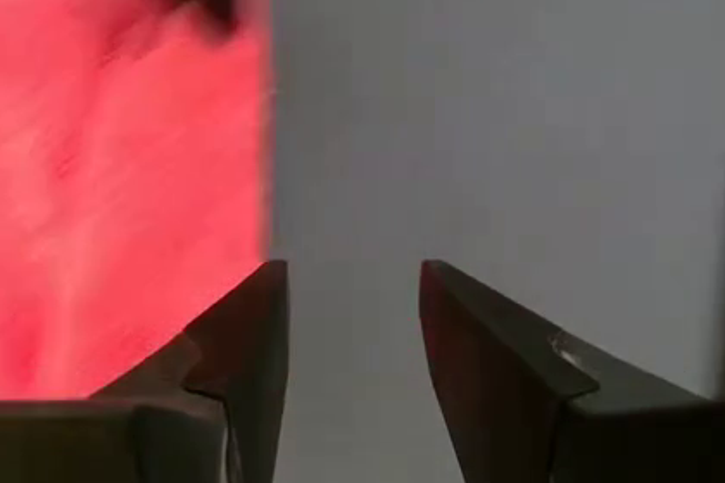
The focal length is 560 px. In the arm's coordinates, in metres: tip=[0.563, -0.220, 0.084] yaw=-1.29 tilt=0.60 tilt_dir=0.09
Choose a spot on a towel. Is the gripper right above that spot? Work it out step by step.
Towel: at (4, 171)
Where the gripper would land: (305, 305)
Error right in the picture ≈ -0.095 m
Error up in the picture ≈ 0.041 m
Picture right, in the arm's axes = (cos(yaw), sin(yaw)) = (cos(-1.29), sin(-1.29)) = (0.277, -0.961)
Picture up, in the arm's axes = (-sin(yaw), cos(yaw)) = (0.961, 0.277)
Move = error right × picture right + error up × picture up = -0.095 × (0.277, -0.961) + 0.041 × (0.961, 0.277) = (0.013, 0.103) m
New position = tip + move = (0.563, -0.220) + (0.013, 0.103) = (0.576, -0.117) m
Distance to move = √(0.013² + 0.103²) = 0.104 m
Lined up (within 0.02 m)? 0.104 ≥ 0.02, so no
